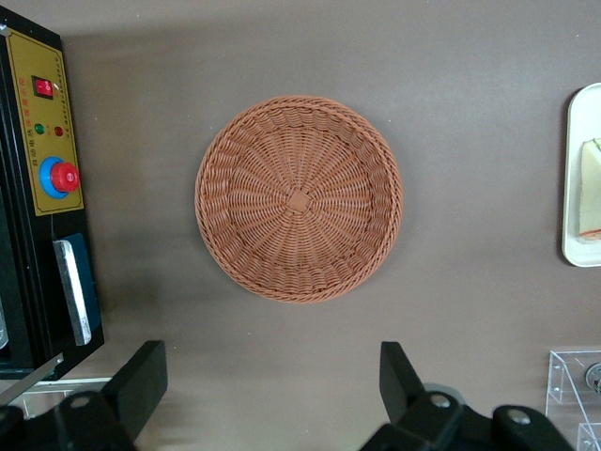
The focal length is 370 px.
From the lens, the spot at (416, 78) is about 52 cm away.
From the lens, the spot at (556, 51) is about 50 cm away.
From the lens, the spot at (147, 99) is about 55 cm away.
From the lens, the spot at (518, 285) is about 57 cm away.
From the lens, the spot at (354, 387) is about 63 cm away.
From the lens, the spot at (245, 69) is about 53 cm away.
